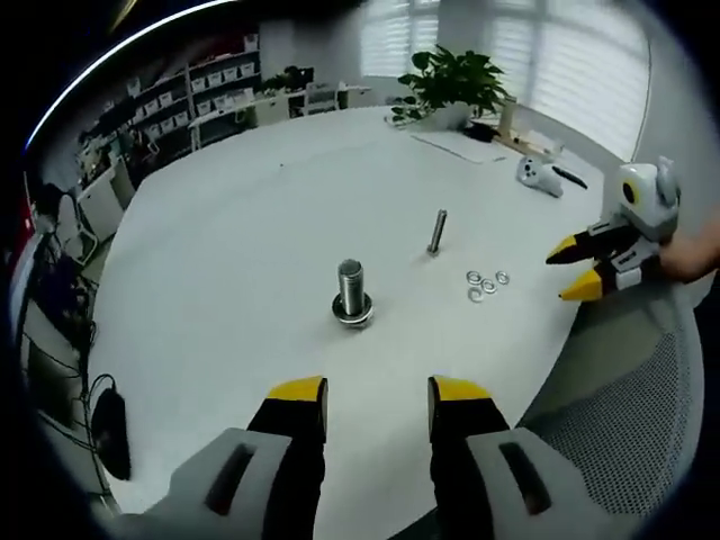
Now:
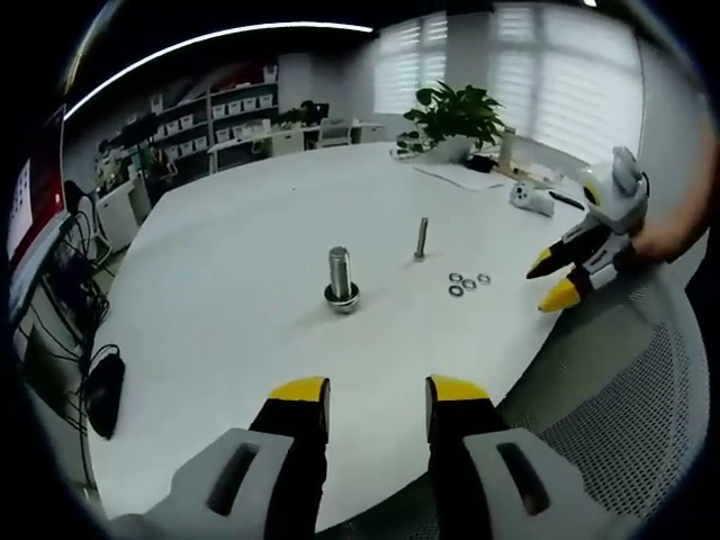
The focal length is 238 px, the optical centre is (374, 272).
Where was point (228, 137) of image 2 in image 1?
[210, 109]
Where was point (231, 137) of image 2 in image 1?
[212, 109]
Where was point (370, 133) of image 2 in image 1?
[358, 96]
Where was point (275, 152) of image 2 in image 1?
[259, 121]
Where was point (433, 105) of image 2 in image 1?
[430, 69]
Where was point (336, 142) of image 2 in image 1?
[323, 106]
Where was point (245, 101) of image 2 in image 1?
[226, 72]
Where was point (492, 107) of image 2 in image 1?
[494, 75]
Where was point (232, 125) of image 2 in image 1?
[213, 97]
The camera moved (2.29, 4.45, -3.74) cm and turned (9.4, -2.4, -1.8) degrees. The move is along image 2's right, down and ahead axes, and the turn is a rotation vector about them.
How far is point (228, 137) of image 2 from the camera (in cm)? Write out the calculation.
Match in image 1: (210, 109)
Lens distortion: too large to triangulate
Estimated depth ≈ 358.2 cm
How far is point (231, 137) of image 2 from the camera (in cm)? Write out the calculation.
Match in image 1: (212, 109)
Lens distortion: too large to triangulate
Estimated depth ≈ 361.2 cm
